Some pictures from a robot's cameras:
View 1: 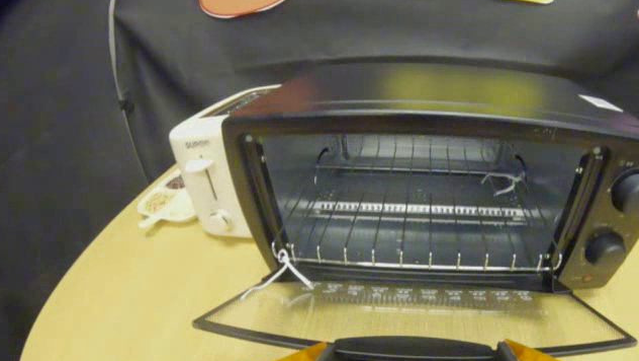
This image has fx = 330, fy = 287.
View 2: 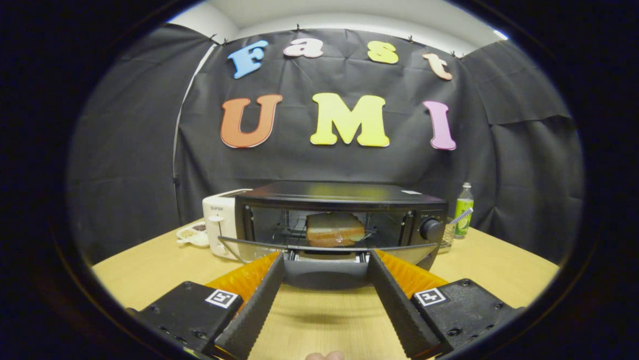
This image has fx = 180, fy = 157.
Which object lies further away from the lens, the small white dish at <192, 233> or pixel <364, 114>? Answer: Pixel <364, 114>.
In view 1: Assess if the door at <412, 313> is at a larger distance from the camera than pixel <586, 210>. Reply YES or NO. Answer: YES.
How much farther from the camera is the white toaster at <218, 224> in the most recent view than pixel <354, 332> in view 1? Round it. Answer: 4 cm.
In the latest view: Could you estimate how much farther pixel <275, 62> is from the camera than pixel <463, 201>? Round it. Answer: About 35 cm.
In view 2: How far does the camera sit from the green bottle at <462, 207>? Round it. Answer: About 40 cm.
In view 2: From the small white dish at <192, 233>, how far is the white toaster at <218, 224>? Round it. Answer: About 20 cm.
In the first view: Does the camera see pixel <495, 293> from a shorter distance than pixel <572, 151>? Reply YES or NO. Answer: NO.
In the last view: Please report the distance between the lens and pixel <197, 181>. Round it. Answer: About 68 cm.
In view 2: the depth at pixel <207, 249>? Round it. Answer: About 34 cm.
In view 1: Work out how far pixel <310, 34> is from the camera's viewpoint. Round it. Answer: About 64 cm.
